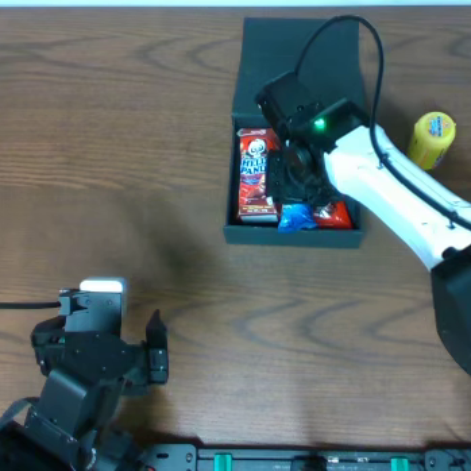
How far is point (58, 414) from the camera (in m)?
0.493
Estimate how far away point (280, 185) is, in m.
0.794
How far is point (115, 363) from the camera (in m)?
0.511
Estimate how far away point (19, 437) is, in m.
0.521
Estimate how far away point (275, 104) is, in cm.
69.9
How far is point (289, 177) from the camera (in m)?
0.773
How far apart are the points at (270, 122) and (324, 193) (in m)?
0.134
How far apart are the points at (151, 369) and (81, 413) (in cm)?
16.0
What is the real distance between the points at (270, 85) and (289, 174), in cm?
12.7
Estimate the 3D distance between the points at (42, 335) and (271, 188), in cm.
32.6
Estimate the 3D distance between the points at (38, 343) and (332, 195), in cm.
39.5
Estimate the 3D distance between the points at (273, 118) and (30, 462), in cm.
42.9
